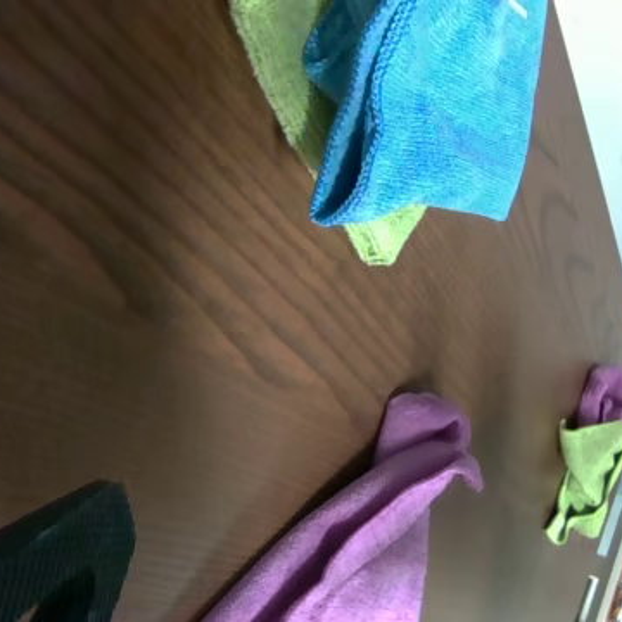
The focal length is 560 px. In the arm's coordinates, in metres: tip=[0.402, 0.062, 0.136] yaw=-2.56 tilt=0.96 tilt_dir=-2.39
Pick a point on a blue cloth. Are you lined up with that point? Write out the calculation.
Blue cloth: at (420, 63)
Going straight down, the gripper lands at: (11, 330)
Error right in the picture: about 0.121 m
Error up in the picture: about 0.084 m
Picture right, in the arm's axes = (cos(yaw), sin(yaw)) = (cos(-2.56), sin(-2.56)) = (-0.836, -0.549)
Picture up, in the arm's axes = (-sin(yaw), cos(yaw)) = (0.549, -0.836)
Move = error right * picture right + error up * picture up = 0.121 * (-0.836, -0.549) + 0.084 * (0.549, -0.836) = (-0.055, -0.137) m
Target = tip + move = (0.402, 0.062) + (-0.055, -0.137) = (0.347, -0.075) m
Length of the move = sqrt((-0.055)^2 + (-0.137)^2) = 0.148 m
Lined up (within 0.02 m)? 0.148 >= 0.02, so no
